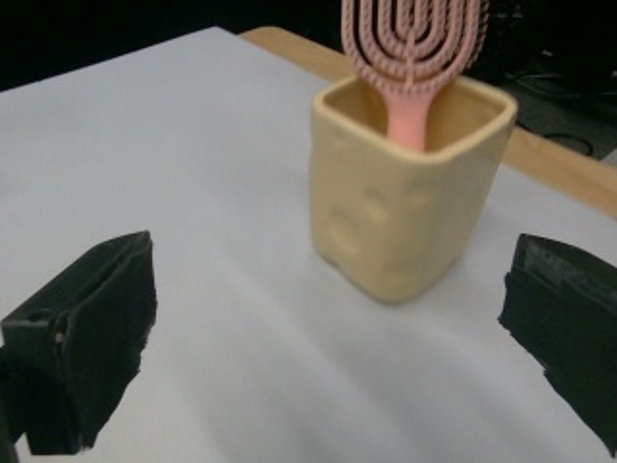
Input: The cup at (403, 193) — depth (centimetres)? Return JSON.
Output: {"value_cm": 19.3}
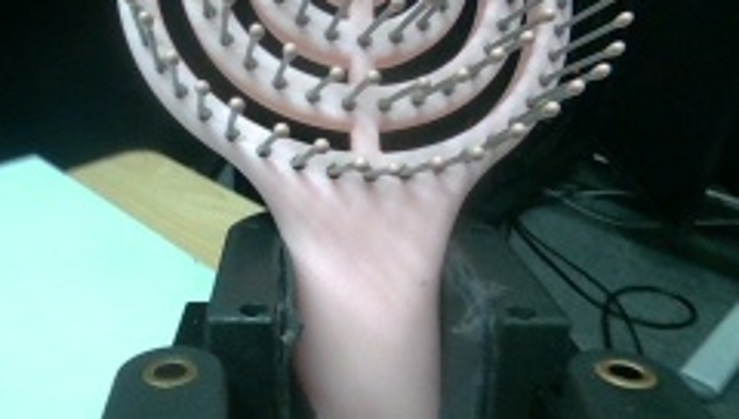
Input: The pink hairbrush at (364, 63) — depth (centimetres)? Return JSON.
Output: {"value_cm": 8.5}
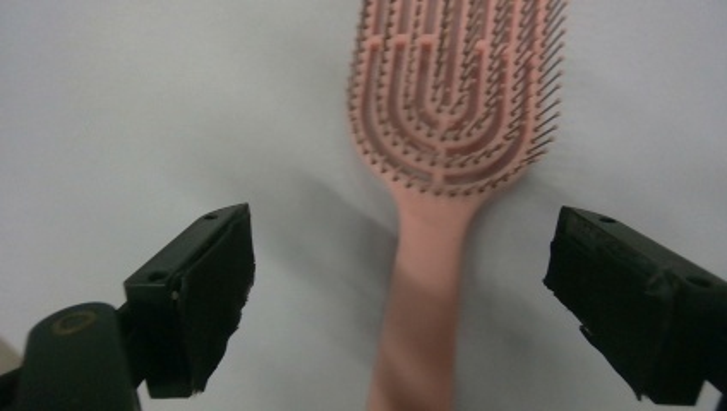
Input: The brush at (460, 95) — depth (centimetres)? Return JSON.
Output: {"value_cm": 13.7}
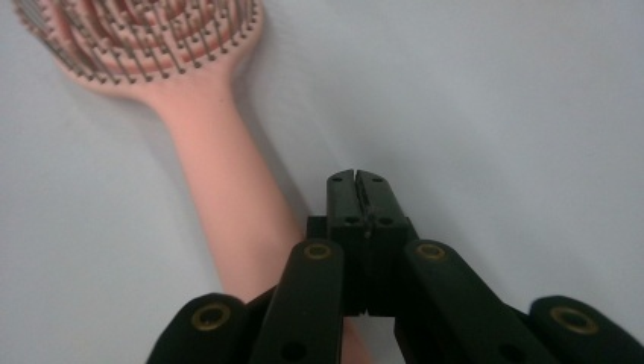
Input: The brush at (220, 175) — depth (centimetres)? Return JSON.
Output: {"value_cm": 8.7}
